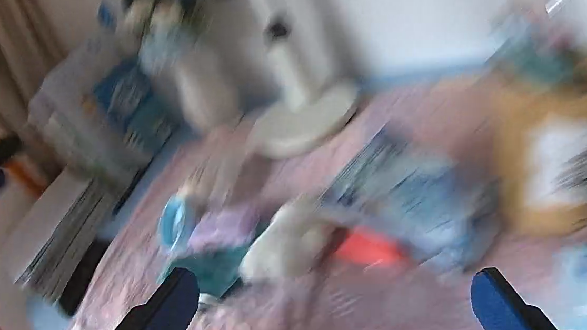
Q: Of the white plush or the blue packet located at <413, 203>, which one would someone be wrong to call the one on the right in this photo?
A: the white plush
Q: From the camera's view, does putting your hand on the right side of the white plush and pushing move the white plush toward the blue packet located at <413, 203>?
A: no
